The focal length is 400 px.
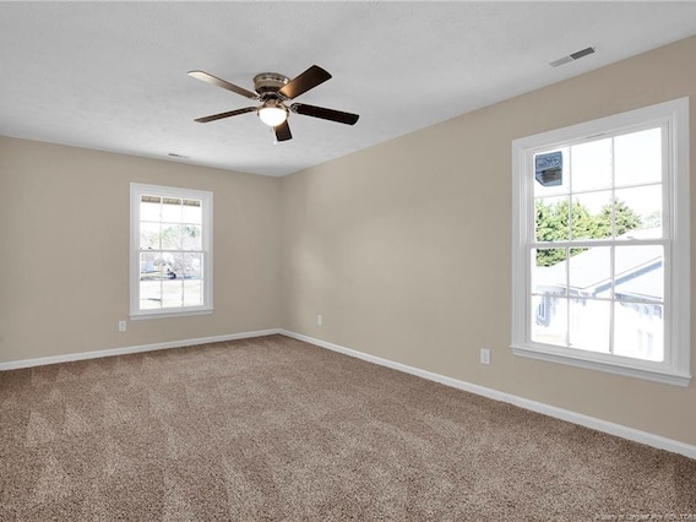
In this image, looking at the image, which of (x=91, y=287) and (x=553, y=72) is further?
(x=91, y=287)

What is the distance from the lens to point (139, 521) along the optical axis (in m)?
1.80

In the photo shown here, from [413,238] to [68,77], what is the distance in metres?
3.28

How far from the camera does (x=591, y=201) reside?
3004mm

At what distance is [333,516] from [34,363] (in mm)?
4251

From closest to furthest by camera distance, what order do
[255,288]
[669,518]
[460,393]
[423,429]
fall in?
[669,518] < [423,429] < [460,393] < [255,288]

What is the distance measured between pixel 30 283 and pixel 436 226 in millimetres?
4514

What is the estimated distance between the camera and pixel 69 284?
4571 millimetres

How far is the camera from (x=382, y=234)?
4.59 meters

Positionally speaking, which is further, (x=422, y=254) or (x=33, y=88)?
(x=422, y=254)

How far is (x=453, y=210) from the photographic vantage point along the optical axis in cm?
383

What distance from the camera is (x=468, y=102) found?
11.4ft

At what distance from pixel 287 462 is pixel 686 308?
8.54 feet

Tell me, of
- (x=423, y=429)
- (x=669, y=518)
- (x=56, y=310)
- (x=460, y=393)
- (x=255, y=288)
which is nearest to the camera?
(x=669, y=518)

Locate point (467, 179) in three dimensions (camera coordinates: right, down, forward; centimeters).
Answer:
(111, -76, 372)

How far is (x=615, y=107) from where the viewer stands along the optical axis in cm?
281

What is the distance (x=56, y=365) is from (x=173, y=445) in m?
2.79

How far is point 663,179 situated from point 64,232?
5.70 m

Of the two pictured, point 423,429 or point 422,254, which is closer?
point 423,429

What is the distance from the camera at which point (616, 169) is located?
2.87 meters

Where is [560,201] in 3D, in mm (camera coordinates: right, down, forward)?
(1671, -468, 3177)

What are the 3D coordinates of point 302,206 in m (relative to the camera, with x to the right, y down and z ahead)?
(-0.70, -0.82, 5.94)

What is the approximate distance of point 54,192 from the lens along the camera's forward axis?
4478 millimetres
